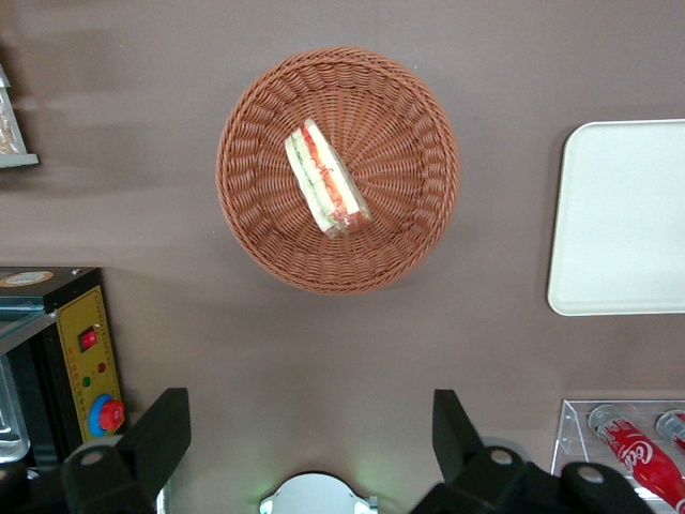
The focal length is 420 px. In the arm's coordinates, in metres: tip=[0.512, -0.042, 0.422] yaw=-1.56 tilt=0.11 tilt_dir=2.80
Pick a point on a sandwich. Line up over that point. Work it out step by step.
Sandwich: pixel (326, 178)
Going straight down, the gripper lands at: (345, 220)
Gap right in the picture: about -0.017 m
Gap up in the picture: about 0.063 m
Picture right, in the arm's axes = (cos(yaw), sin(yaw)) = (cos(-1.56), sin(-1.56)) = (0.011, -1.000)
Picture up, in the arm's axes = (-sin(yaw), cos(yaw)) = (1.000, 0.011)
Move = gap right * picture right + gap up * picture up = -0.017 * (0.011, -1.000) + 0.063 * (1.000, 0.011) = (0.063, 0.018) m
Target = tip + move = (0.512, -0.042) + (0.063, 0.018) = (0.575, -0.024) m
Distance to move = sqrt(0.063^2 + 0.018^2) = 0.066 m
Lined up already (within 0.02 m)? 0.066 >= 0.02, so no
